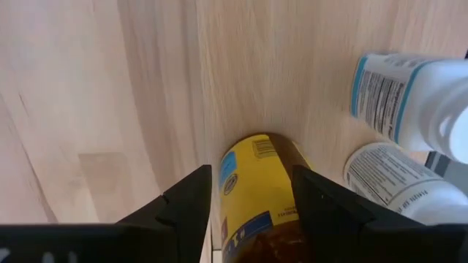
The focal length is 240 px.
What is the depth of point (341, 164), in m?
0.202
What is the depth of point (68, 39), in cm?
18.7
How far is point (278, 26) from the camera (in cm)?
15.4
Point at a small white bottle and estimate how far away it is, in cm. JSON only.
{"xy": [410, 98], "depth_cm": 12.5}
